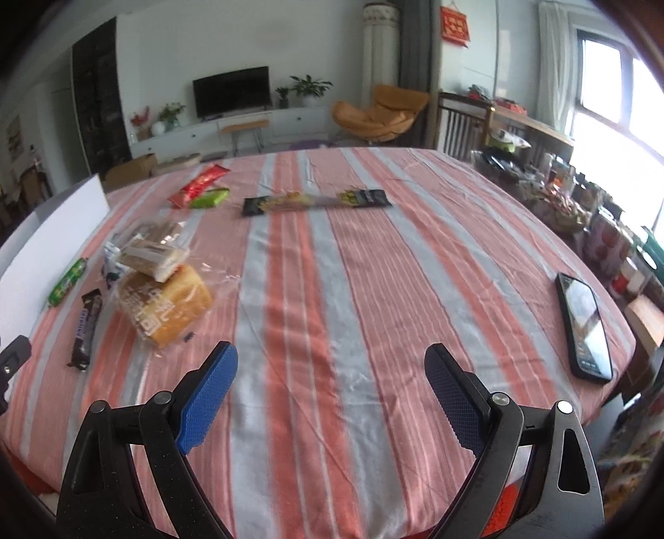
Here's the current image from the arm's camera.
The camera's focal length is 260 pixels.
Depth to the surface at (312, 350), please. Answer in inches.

Around 7.4 inches

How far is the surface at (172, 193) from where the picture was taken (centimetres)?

Around 43.0 centimetres

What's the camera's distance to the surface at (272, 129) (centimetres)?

Around 236.1 centimetres

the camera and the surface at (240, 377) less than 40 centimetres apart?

Yes

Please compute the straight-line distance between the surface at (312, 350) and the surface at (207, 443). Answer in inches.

Around 4.2 inches

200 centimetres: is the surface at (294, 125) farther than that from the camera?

Yes

